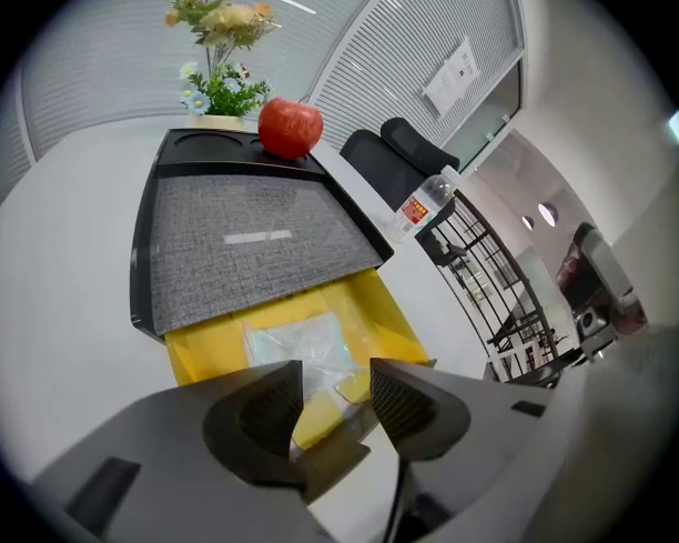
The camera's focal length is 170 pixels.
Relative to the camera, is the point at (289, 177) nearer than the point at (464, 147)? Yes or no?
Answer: yes
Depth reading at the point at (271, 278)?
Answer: 10.7 cm
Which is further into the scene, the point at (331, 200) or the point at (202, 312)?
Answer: the point at (331, 200)
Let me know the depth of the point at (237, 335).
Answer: 12.3 cm
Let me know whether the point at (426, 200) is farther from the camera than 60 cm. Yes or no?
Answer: no
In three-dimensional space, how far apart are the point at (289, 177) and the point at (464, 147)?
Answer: 235.9 cm
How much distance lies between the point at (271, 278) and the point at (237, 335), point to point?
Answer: 6.6 cm
